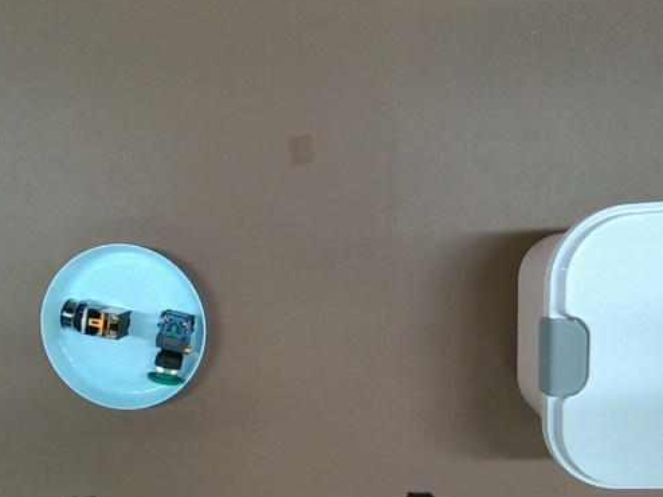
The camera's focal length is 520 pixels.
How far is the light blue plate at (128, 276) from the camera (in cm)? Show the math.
Real span ~ 18.4 cm
Opposite edges: (122, 245), (122, 409)
Apparent span = 409 - 245 = 164 px
Depth = focal length * real span / apparent span = 520 * 18.4 / 164 = 58.3 cm
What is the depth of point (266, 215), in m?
0.568
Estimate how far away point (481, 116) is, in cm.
54.3
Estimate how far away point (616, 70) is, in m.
0.531
